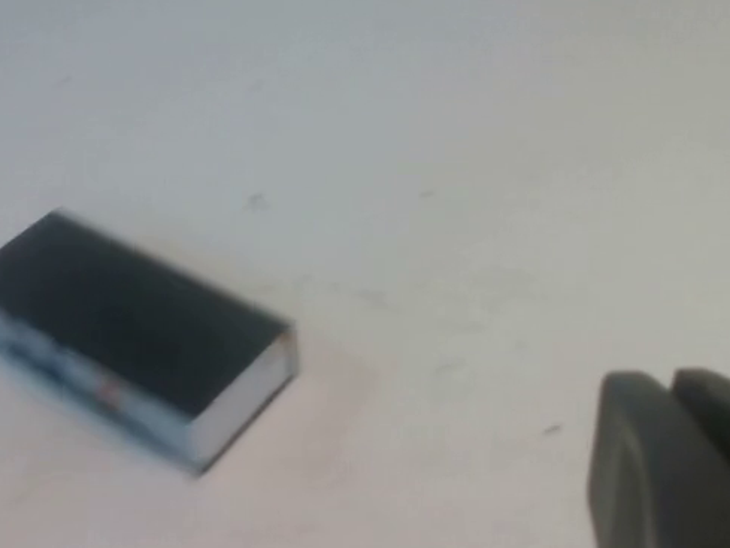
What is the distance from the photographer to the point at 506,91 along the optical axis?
24.03 inches

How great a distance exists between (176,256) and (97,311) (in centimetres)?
8.6

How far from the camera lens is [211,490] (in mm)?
397

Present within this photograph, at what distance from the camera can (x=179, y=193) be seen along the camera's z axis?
554 millimetres

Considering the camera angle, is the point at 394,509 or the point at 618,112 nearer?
the point at 394,509

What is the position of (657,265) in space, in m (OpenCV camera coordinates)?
(0.154, -0.005, 0.488)

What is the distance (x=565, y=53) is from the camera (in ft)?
2.093

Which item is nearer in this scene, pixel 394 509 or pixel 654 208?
pixel 394 509

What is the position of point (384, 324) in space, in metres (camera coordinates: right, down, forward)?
(0.010, 0.026, 0.466)

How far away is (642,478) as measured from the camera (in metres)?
0.087

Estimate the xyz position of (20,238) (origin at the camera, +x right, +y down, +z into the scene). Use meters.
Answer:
(-0.182, -0.019, 0.474)

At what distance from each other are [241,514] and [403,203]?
219 mm

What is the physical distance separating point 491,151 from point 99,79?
0.291 metres

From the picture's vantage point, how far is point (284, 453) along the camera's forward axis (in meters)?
0.411

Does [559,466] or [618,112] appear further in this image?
[618,112]

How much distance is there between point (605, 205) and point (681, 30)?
0.653 feet

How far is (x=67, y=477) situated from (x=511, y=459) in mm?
199

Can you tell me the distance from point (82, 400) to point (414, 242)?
197mm

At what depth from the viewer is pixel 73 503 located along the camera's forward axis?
39.5 centimetres

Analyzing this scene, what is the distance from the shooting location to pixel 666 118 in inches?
22.78

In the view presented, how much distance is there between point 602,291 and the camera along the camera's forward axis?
47.6cm
